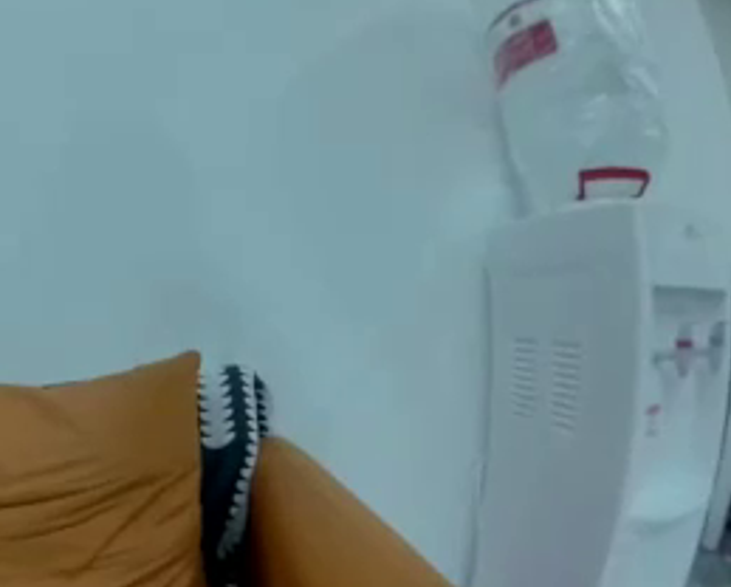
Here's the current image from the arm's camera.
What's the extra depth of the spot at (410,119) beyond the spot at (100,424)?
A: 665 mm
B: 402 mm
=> B
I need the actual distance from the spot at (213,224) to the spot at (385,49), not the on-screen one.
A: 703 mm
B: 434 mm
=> B
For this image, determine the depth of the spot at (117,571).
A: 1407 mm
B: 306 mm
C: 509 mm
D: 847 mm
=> B
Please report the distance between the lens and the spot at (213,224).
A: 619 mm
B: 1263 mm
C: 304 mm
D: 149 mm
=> A
